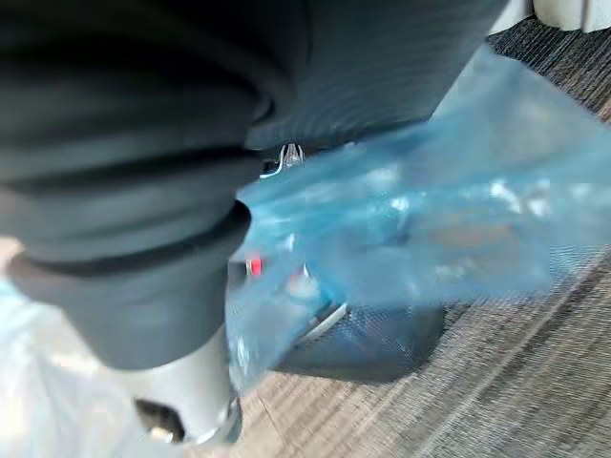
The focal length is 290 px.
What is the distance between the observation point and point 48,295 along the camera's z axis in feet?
0.196

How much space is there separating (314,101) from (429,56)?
28mm

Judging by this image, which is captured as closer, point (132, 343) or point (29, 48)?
point (29, 48)

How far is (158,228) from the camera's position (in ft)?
0.183

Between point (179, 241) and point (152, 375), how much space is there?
5.6 centimetres

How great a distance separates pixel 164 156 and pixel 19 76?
47 millimetres

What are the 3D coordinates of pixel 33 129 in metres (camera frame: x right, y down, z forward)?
(-0.061, -0.026, 0.066)

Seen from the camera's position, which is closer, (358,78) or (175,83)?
(175,83)

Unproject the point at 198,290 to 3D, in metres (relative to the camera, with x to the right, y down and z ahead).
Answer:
(-0.024, 0.012, 0.070)

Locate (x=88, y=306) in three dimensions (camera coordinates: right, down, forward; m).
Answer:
(-0.045, 0.014, 0.062)

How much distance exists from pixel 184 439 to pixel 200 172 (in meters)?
0.095

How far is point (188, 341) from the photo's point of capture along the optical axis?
0.263 ft

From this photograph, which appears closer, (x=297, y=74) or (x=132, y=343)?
(x=297, y=74)

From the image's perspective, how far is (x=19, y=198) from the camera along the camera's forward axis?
1.85 inches

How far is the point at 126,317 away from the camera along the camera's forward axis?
0.222 feet

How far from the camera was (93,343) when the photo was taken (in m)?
0.074

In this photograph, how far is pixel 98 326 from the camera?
2.69 inches

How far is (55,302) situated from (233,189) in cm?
4.5

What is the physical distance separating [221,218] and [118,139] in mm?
24

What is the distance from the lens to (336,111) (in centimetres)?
7.6

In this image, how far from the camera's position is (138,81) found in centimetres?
4.0
